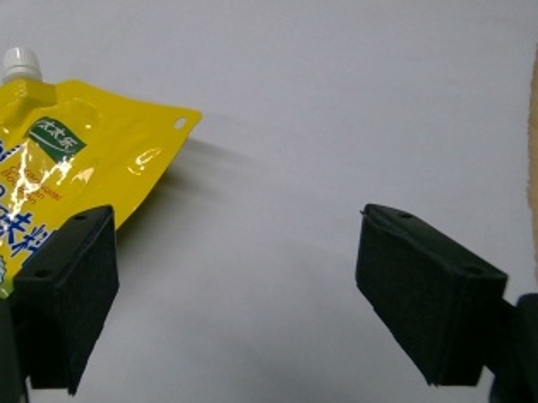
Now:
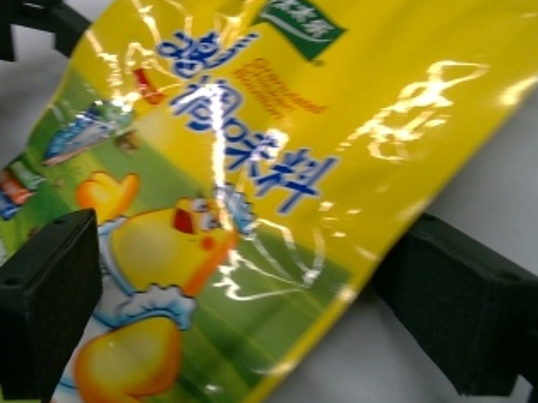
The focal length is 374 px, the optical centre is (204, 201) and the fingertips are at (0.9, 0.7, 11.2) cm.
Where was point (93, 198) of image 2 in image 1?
out of view
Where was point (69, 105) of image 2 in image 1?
out of view
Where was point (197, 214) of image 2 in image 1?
out of view
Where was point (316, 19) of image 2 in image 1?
[66, 137]
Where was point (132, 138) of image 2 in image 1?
out of view
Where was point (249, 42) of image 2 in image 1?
[15, 151]
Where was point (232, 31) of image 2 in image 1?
[9, 140]
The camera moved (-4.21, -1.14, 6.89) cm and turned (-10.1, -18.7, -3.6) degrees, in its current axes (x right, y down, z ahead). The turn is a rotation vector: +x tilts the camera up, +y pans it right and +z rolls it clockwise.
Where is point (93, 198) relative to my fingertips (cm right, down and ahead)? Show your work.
Match in image 1: out of view, so can't triangulate
Estimated depth ~ 13.0 cm
Right of the camera = (x - centre x) * depth / focal length = (93 - 204) * 13.0 / 374 = -3.9 cm
Down from the camera = (y - centre y) * depth / focal length = (198 - 201) * 13.0 / 374 = -0.1 cm
From the fingertips = (right, down, depth) - fingertips = (-3.9, -0.1, 13.0) - (0.9, 0.7, 11.2) = (-4.8, -0.8, 1.8) cm
Would the fingertips close on that exact spot? no
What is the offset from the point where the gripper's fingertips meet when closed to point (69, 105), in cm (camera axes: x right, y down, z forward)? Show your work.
Match in image 1: out of view, so can't triangulate
Estimated depth ~ 15.6 cm
Right of the camera = (x - centre x) * depth / focal length = (69 - 204) * 15.6 / 374 = -5.6 cm
Down from the camera = (y - centre y) * depth / focal length = (105 - 201) * 15.6 / 374 = -4.0 cm
From the fingertips = (right, down, depth) - fingertips = (-5.6, -4.0, 15.6) - (0.9, 0.7, 11.2) = (-6.5, -4.7, 4.4) cm
Would the fingertips close on that exact spot? no
